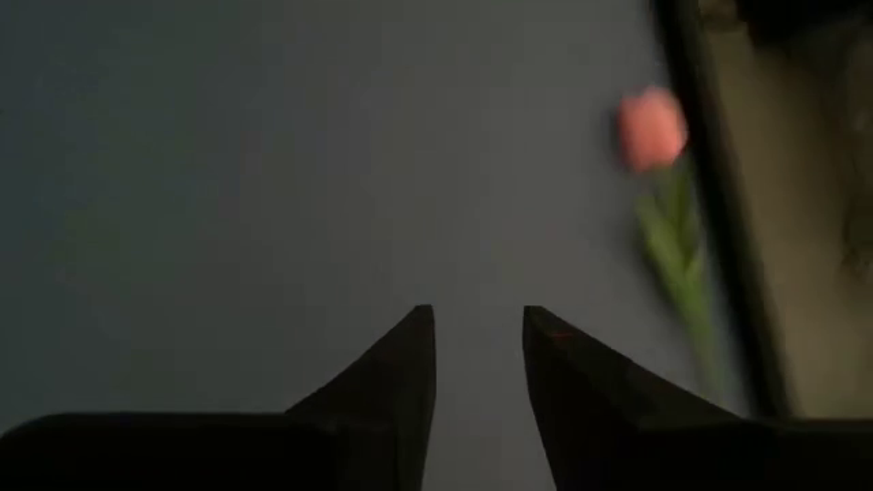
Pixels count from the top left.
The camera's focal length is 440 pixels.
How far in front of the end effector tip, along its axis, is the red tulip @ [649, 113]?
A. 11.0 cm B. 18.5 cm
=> B
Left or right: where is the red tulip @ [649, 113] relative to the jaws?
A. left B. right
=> B
